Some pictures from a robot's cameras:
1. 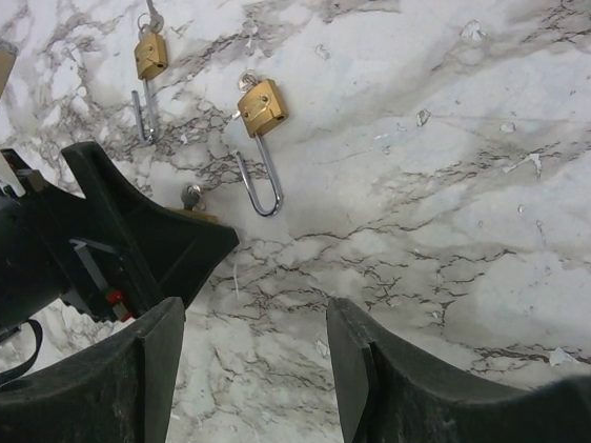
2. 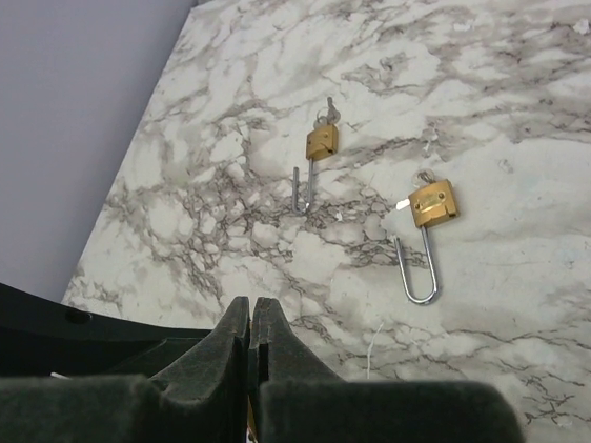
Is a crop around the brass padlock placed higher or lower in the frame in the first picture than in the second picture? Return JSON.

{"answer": "higher"}

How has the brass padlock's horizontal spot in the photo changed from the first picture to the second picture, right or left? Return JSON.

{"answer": "right"}

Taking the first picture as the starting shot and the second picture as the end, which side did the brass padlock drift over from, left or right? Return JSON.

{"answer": "left"}

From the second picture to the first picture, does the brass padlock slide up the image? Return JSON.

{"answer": "yes"}

